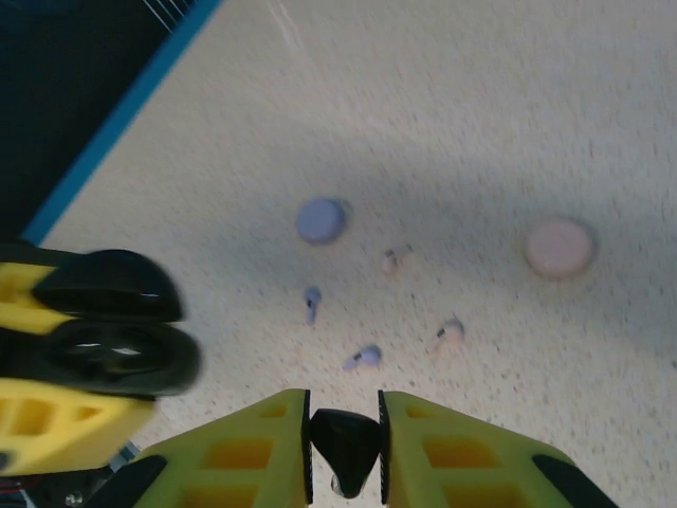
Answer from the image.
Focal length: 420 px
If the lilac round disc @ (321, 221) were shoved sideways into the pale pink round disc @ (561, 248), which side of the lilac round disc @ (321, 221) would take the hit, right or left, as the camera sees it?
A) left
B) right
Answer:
B
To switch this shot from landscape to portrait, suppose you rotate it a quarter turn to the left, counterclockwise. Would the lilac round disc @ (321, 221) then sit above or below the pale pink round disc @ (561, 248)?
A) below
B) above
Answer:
A
